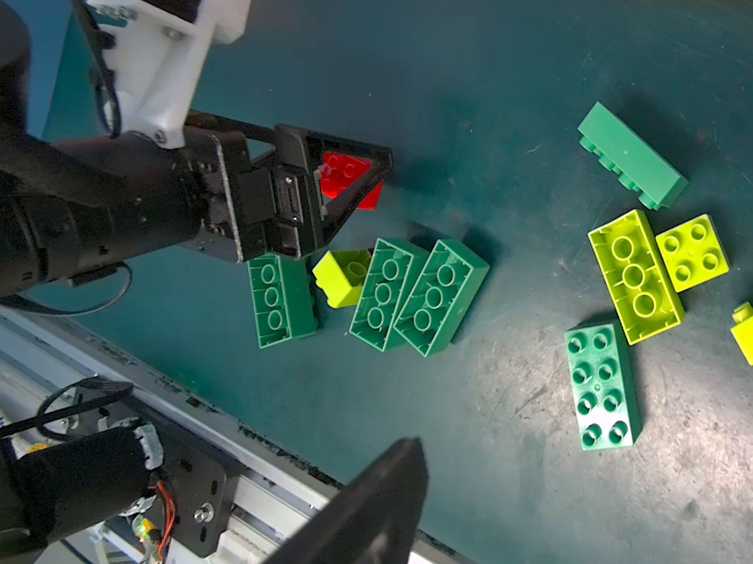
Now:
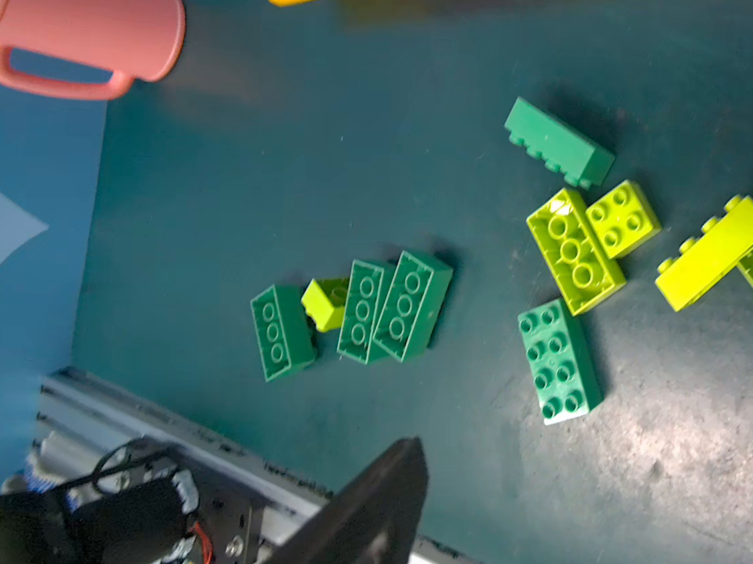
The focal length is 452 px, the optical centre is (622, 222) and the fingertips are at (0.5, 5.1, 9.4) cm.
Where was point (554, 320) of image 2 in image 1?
[606, 346]
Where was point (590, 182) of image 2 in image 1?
[662, 205]
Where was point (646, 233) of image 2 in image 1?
[720, 272]
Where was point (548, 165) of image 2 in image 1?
[621, 180]
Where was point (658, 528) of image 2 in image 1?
out of view
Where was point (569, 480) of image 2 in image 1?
[594, 503]
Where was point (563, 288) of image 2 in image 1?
[621, 314]
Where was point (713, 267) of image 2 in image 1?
out of view
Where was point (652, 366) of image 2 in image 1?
[701, 405]
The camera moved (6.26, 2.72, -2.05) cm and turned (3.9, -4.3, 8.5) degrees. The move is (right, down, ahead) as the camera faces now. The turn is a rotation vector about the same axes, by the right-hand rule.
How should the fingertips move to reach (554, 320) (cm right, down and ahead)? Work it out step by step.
In image 1: (606, 346)
Lens distortion: small
Corrected for the turn = (606, 346) rotated by (-3.9, 4.3, -8.5) degrees = (661, 378)
Shift in x = 661 − 554 = 107 px
Pixels from centre = 661 − 622 = 39 px
Depth = (focal length × move right − pixels from centre × move ahead) / shift = (452 × 6.26 − 39 × (-2.05)) / 107 = (2829.52 − (-79.95)) / 107 = 2909.47 / 107 = 27.2 cm
Right of the camera ≈ -4.1 cm
Down from the camera ≈ 5.6 cm
From the fingertips = (right, down, depth) − fingertips = (-4.1, 5.6, 27.2) − (0.5, 5.1, 9.4) = (-4.6, 0.5, 17.8) cm
Would closing now pinch that exact spot? no
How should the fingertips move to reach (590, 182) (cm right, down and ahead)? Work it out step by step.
In image 1: (662, 205)
Lens distortion: small
Corrected for the turn = (662, 205) rotated by (-3.9, 4.3, -8.5) degrees = (696, 227)
Shift in x = 696 − 590 = 106 px
Pixels from centre = 696 − 622 = 74 px
Depth = (focal length × move right − pixels from centre × move ahead) / shift = (452 × 6.26 − 74 × (-2.05)) / 106 = (2829.52 − (-151.7)) / 106 = 2981.22 / 106 = 28.1 cm
Right of the camera ≈ -2.0 cm
Down from the camera ≈ -2.3 cm
From the fingertips = (right, down, depth) − fingertips = (-2.0, -2.3, 28.1) − (0.5, 5.1, 9.4) = (-2.5, -7.4, 18.7) cm
Would closing now pinch that exact spot? no
